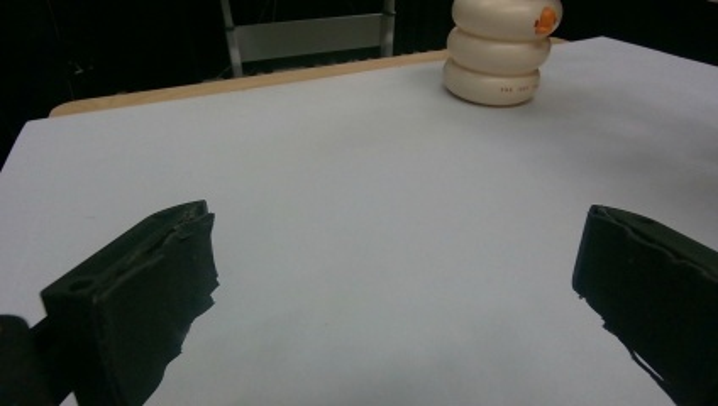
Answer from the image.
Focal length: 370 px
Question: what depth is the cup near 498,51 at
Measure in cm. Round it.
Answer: Around 35 cm

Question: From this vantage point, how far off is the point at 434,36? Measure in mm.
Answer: Around 2242 mm

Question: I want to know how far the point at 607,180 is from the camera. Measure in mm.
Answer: Around 281 mm

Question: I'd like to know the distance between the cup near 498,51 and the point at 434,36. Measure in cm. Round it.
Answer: Around 211 cm

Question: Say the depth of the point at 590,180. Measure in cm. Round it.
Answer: Around 28 cm

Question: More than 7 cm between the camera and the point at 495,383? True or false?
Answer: True

